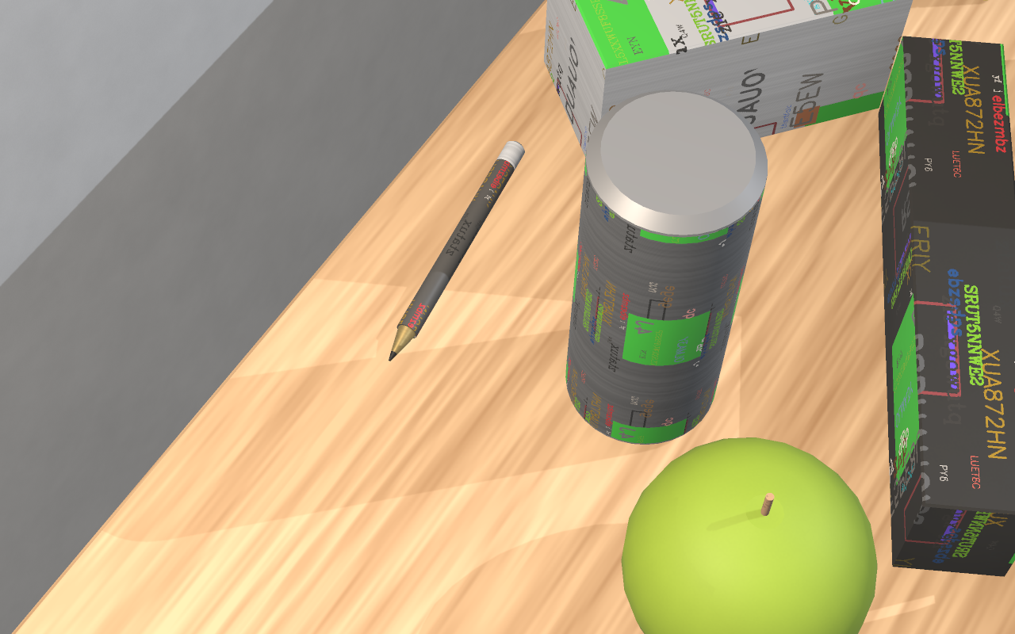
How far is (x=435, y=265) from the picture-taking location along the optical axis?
0.63 metres

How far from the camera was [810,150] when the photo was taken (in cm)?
67.3

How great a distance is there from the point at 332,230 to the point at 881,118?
2.399 ft

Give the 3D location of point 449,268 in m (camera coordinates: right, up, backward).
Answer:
(-0.021, 0.018, -0.632)

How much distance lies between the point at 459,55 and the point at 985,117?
2.697 ft

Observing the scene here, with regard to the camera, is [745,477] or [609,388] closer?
[745,477]

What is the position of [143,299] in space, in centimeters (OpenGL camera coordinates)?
(-23.7, 1.2, -113.0)

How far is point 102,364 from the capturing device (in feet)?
3.69

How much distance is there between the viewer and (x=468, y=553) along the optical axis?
580mm

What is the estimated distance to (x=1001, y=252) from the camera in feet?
1.94

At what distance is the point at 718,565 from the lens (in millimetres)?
505

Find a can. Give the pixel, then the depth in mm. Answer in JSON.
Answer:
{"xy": [660, 261], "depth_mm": 503}

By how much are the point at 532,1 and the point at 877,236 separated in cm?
88.2

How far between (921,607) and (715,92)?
0.20m

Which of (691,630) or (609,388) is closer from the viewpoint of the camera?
(691,630)

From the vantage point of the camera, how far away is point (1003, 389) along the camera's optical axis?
0.56m

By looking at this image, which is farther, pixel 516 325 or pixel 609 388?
pixel 516 325

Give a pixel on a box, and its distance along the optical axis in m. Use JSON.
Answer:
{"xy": [949, 306], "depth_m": 0.579}

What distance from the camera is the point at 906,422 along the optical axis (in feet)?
1.89
